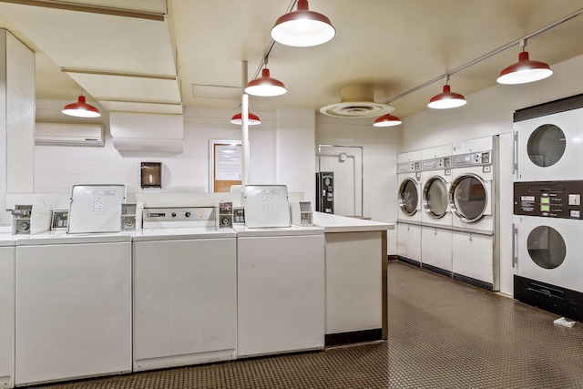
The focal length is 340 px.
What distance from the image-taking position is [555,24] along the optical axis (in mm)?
2898

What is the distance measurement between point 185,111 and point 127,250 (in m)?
3.95

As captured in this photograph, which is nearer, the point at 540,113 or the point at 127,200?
the point at 127,200

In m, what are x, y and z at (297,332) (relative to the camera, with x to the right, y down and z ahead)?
(0.05, 1.06, 2.62)

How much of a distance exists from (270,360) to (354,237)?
3.77ft

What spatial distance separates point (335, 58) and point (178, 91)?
5.79 feet

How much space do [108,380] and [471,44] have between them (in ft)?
13.7

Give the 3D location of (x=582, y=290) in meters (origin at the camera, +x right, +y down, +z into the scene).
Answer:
(2.81, 0.92, 3.30)

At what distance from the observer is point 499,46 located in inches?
135

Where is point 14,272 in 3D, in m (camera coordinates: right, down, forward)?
(-1.75, 0.49, 2.16)

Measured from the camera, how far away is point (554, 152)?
143 inches

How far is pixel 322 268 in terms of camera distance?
105 inches

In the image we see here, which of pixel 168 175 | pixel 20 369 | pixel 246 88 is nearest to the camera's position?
pixel 20 369

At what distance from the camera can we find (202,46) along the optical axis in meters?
3.44

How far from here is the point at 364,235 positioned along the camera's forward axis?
9.36 ft

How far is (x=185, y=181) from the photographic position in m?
5.81

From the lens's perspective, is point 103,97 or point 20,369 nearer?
point 20,369

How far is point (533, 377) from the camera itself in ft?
7.55

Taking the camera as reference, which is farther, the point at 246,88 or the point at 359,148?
the point at 359,148

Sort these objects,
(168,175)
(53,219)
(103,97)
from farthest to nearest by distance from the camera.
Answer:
(168,175) > (103,97) > (53,219)

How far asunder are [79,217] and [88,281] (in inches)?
20.4

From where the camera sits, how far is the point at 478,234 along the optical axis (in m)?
4.62

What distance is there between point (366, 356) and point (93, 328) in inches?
76.4
